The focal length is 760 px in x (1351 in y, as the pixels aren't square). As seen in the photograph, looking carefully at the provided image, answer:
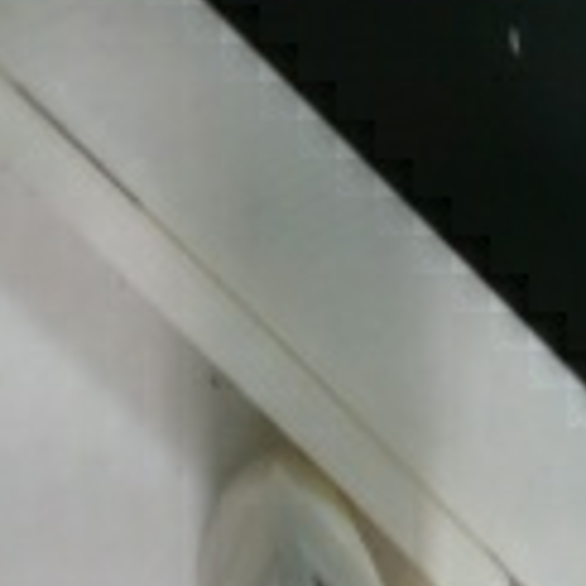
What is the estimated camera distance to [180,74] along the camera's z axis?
0.117 meters

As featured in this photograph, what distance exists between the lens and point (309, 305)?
120 mm

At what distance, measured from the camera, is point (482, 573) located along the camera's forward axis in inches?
4.91

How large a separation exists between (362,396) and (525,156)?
51 millimetres

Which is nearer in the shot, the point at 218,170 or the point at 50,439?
the point at 218,170

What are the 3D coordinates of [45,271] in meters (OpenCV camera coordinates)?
(-0.046, -0.002, 0.140)

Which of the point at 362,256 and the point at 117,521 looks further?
the point at 117,521

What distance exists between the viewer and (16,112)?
11.4cm

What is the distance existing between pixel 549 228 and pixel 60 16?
9.4 centimetres

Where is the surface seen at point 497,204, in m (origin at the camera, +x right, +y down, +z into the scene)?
(0.039, -0.009, 0.151)

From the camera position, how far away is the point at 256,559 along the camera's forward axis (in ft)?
0.347

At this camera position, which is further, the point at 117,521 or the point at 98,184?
the point at 117,521

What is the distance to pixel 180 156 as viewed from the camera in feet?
0.384

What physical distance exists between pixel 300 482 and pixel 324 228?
25mm

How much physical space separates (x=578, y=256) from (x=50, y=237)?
102 mm

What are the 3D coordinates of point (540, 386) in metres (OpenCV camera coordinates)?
(0.039, 0.009, 0.125)

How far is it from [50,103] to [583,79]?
0.328 ft

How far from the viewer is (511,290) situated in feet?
0.499

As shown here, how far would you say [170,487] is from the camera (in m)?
0.144

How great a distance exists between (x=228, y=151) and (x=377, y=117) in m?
0.040

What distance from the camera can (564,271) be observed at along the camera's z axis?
0.153 m
